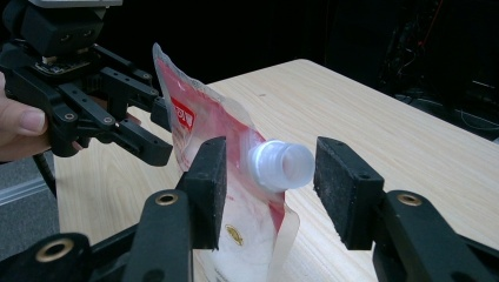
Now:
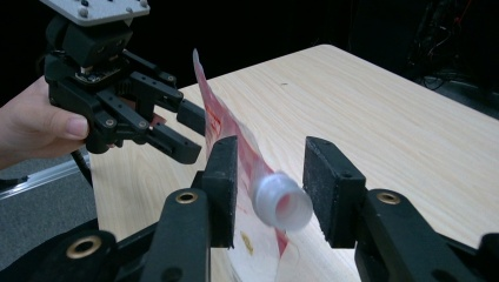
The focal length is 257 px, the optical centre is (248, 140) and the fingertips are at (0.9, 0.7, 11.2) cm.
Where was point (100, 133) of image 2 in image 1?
[59, 128]
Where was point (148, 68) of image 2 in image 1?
[122, 65]
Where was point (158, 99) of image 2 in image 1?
[131, 97]
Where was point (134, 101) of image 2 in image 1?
[106, 100]
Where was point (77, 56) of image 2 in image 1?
[37, 44]
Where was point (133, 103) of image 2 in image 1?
[104, 102]
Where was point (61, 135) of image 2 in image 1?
[15, 130]
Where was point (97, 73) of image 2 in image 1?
[61, 65]
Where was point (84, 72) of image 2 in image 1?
[46, 62]
